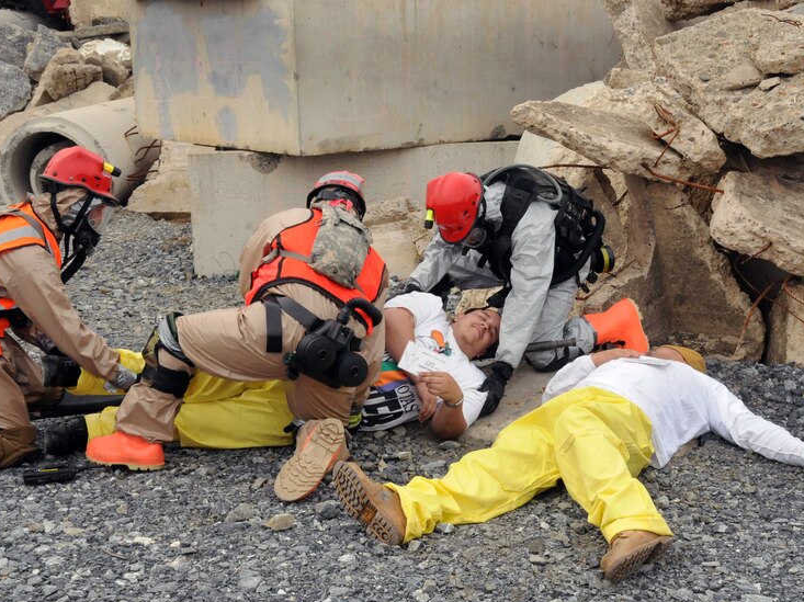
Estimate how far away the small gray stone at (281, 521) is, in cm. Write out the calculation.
Opposite edges: (264, 525), (294, 518)
Real size ≈ 11.6 cm
Apparent size = √((294 - 264)² + (525 - 518)²) = 31 px
Focal length ≈ 1040 px
Depth = focal length × real size / apparent size = 1040 × 11.6 / 31 = 389.2 cm
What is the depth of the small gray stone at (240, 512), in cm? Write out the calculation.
Opposite edges: (225, 516), (256, 513)
Real size ≈ 11.8 cm
Apparent size = √((256 - 225)² + (516 - 513)²) = 31 px
Depth = focal length × real size / apparent size = 1040 × 11.8 / 31 = 395.9 cm
